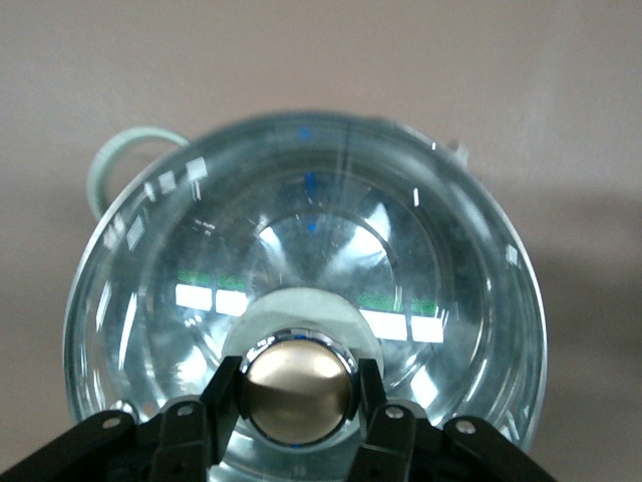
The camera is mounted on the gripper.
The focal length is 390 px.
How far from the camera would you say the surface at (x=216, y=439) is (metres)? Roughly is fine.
0.12
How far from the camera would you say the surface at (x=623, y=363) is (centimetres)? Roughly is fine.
36
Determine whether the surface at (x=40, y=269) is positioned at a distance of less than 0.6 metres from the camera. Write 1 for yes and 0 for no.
1
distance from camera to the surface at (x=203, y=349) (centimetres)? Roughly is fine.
23
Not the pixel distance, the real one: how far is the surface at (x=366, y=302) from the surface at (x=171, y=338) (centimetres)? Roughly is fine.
12
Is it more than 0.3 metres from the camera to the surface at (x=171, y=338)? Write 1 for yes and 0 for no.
0
